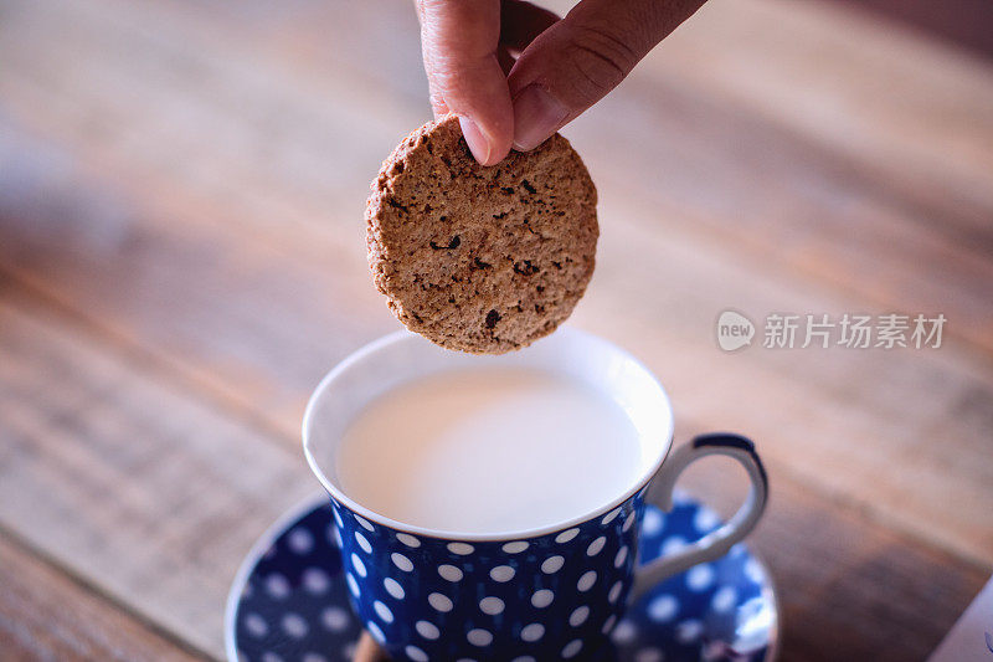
> I'd like the distance from the camera to the blue polka dot saucer. Give it in centimetres. No need to be exact. Answer in a sentence.
It's 39 cm away.
> I'd like the distance from the camera to the white mug interior. Give it in centimetres. No need to be exact. Answer in a sentence.
It's 40 cm away.
> I'd like the distance from the camera to the blue polka dot mug. Give it in centimetres. No need to be exact. Answer in a sentence.
It's 34 cm away.
> I'd like the distance from the camera to the mug handle. Give it in centimetres. No need to be exact. Answer in a sentence.
It's 38 cm away.
> the mug handle, width
Give it in centimetres. No need to be exact. Tell me briefly.
Best guess: 3 cm.
> 20 cm wide hole, the blue polka dot mug pass or not
Yes or no?
Yes
